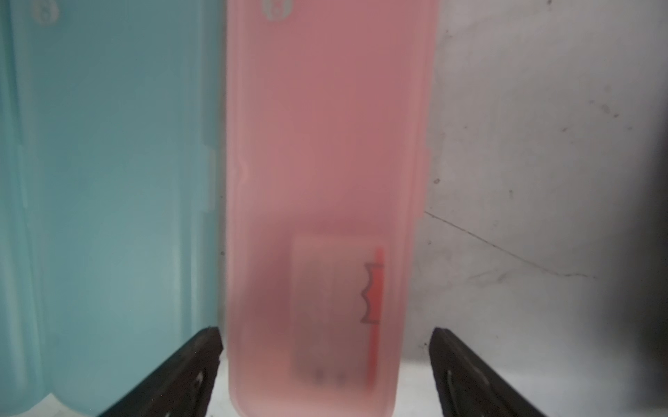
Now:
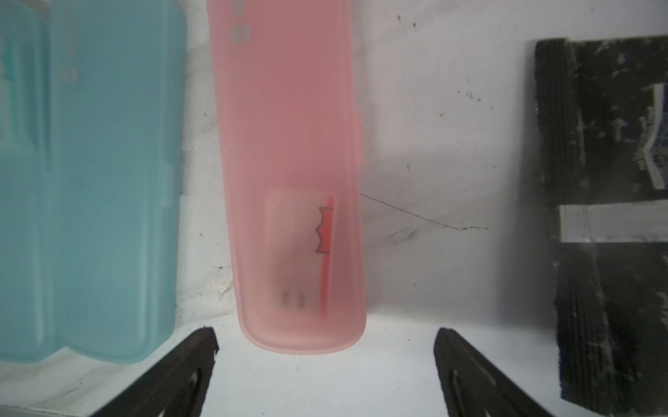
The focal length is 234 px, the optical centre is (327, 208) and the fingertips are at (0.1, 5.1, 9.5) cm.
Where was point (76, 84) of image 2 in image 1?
[56, 30]
